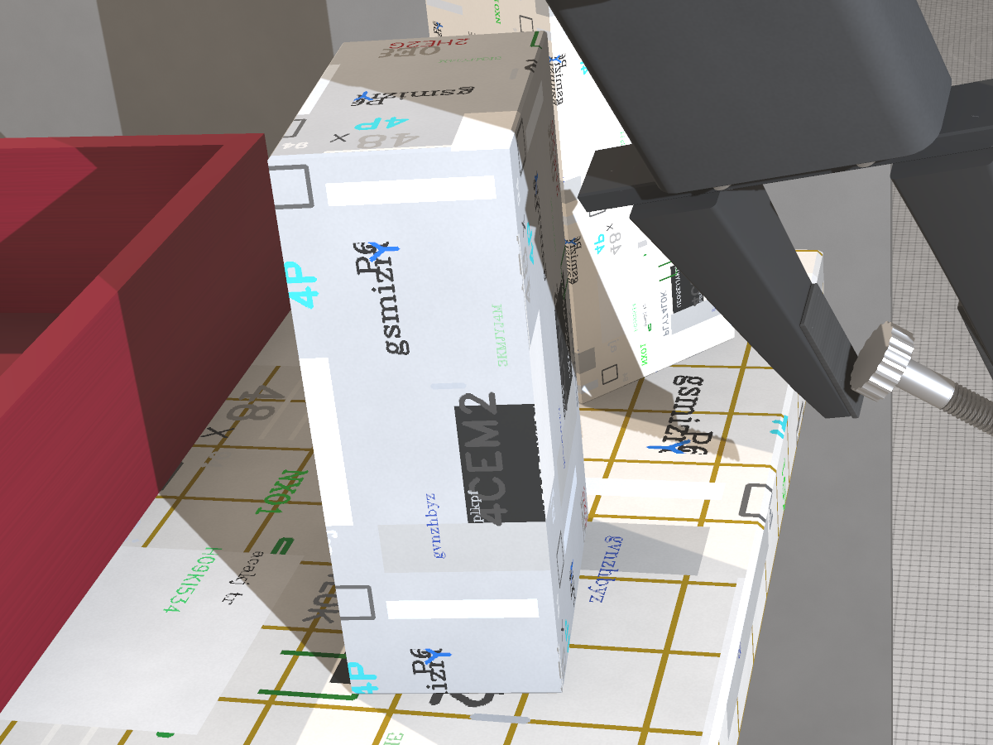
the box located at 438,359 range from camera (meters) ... 0.467
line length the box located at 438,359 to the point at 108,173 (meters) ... 0.310
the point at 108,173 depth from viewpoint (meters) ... 0.735
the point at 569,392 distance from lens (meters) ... 0.549
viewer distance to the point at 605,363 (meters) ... 0.659
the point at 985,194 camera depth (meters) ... 0.391
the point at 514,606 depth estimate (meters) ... 0.498
